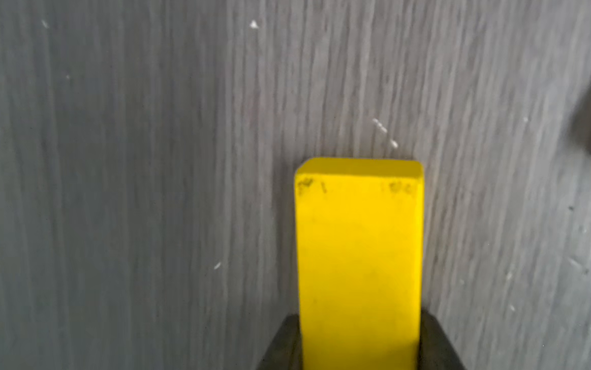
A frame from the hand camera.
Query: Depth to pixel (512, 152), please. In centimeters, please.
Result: 7.2 centimeters
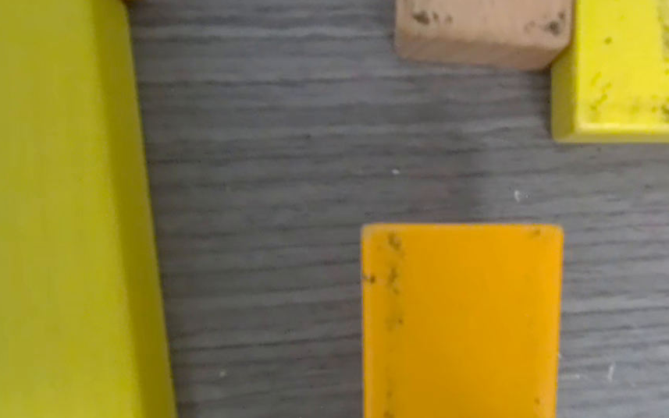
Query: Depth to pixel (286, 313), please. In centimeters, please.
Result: 10.4 centimeters
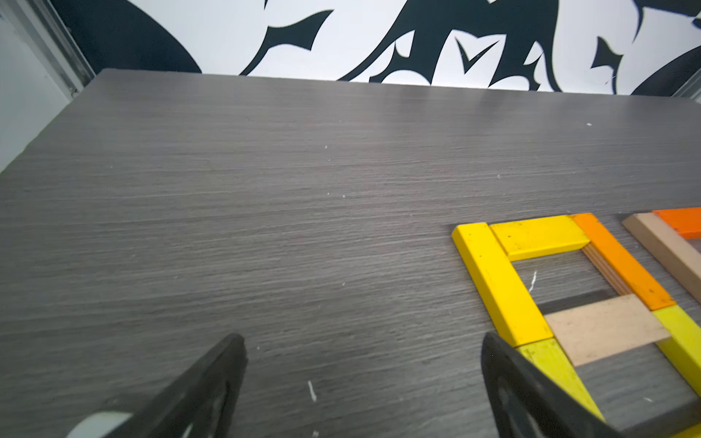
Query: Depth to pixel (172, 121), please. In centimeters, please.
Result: 28.1 centimeters
